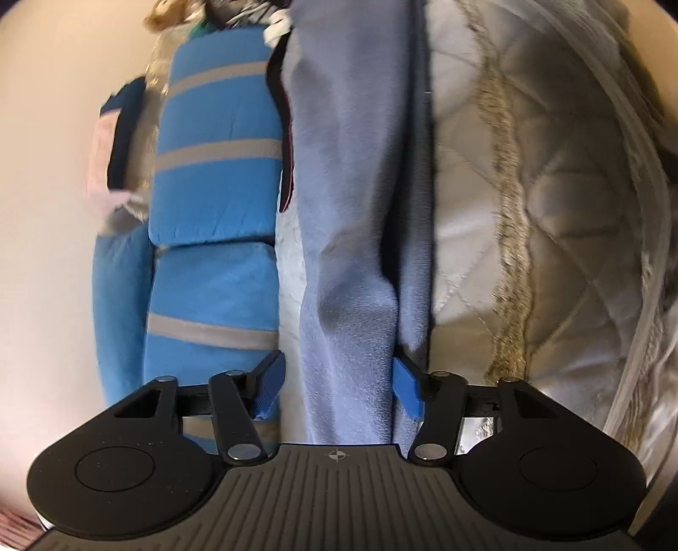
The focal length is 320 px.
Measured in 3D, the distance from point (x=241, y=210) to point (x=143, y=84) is 0.560 m.
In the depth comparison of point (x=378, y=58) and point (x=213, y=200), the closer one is point (x=378, y=58).
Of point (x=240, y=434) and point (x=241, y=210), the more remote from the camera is point (x=241, y=210).
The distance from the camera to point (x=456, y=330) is 0.126 m.
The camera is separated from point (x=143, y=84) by 0.646 m.
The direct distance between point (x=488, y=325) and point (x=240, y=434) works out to 0.097 m.
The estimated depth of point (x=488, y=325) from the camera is 0.114 m.
